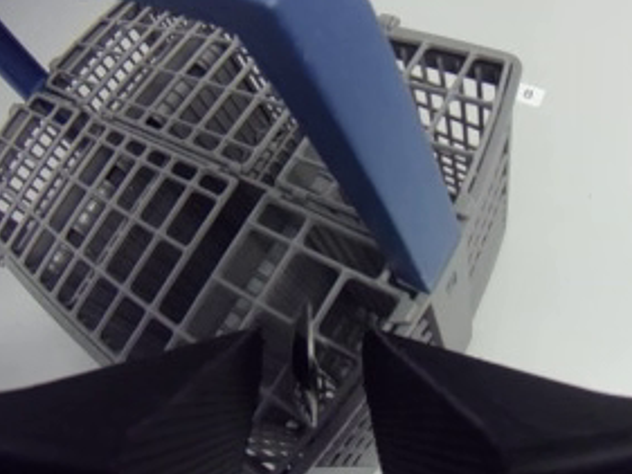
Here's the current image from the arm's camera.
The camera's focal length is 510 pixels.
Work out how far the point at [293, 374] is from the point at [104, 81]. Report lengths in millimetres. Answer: around 164 millimeters
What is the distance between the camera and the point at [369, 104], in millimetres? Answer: around 74 millimeters
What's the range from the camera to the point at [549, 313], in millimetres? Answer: around 223 millimeters
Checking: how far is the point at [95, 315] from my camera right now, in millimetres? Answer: around 158 millimeters
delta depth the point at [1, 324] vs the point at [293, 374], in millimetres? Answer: around 218 millimeters
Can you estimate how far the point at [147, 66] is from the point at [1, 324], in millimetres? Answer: around 255 millimeters
